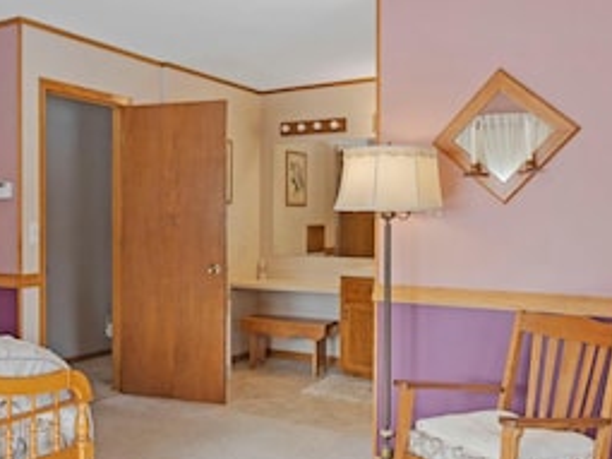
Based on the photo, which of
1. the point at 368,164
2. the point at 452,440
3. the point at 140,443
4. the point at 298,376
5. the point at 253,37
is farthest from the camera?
the point at 298,376

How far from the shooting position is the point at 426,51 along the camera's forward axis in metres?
3.55

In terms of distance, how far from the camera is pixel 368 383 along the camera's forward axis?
534 cm

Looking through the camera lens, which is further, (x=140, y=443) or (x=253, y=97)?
(x=253, y=97)

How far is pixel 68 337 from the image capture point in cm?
562

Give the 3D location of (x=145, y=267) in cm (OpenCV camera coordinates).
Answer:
(-109, 26, 474)

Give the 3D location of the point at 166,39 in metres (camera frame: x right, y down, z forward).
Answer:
(-0.91, -1.22, 4.59)

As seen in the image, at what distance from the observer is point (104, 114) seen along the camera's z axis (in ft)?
19.5

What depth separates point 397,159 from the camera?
3.14 m

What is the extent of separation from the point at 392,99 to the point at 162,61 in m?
2.20

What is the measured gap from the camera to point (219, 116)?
15.0 ft

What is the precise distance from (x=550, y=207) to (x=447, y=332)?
28.0 inches

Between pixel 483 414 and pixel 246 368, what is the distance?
3009 mm

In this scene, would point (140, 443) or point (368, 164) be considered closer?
point (368, 164)

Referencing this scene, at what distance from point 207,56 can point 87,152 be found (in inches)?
57.3

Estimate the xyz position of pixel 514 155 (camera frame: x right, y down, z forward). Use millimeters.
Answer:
(873, -321, 3350)

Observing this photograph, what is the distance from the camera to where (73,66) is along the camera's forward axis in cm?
440

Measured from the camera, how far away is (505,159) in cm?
337

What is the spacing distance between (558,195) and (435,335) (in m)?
0.82

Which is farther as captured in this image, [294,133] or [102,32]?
[294,133]

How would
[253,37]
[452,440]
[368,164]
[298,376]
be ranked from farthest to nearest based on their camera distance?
1. [298,376]
2. [253,37]
3. [368,164]
4. [452,440]

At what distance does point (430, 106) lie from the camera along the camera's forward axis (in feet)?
11.6

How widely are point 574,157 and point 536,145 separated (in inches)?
6.2
